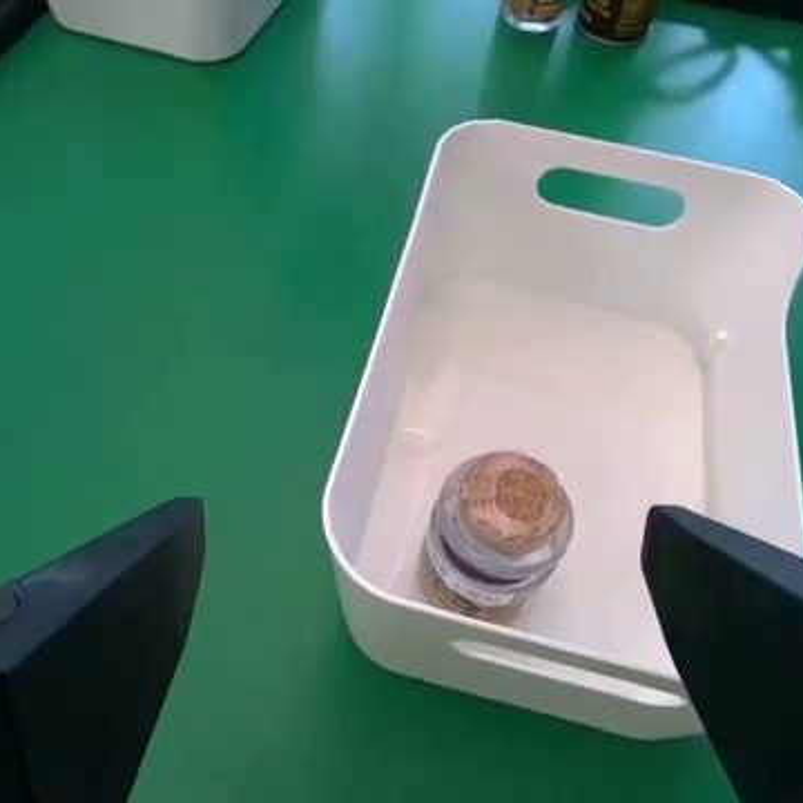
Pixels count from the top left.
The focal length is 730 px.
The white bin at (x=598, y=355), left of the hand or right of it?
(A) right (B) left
A
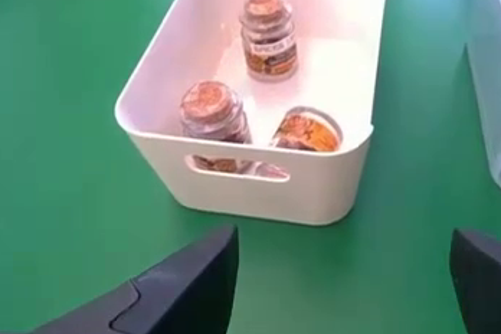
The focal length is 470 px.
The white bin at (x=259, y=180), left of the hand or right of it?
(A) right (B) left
B
